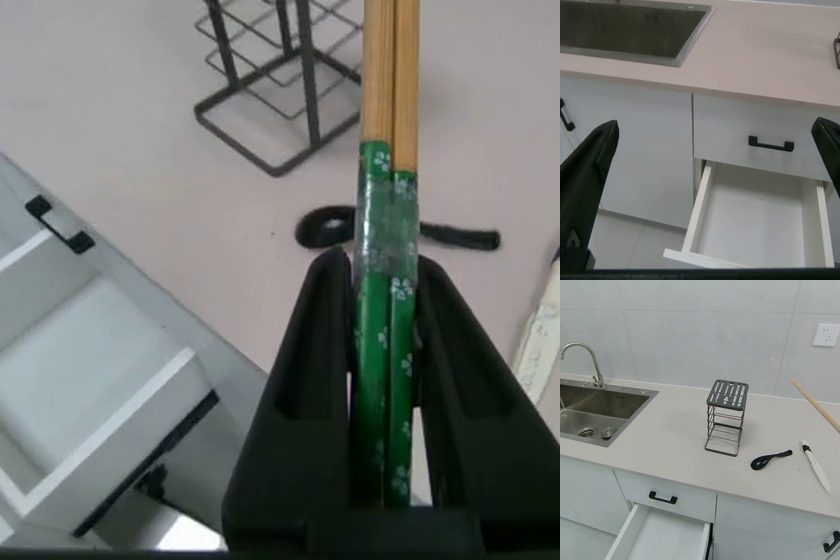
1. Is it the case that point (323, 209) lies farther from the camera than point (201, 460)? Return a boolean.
False
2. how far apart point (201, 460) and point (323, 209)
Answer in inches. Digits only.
30.2
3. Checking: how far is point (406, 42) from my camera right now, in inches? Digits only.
4.7
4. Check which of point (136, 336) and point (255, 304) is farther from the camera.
point (136, 336)
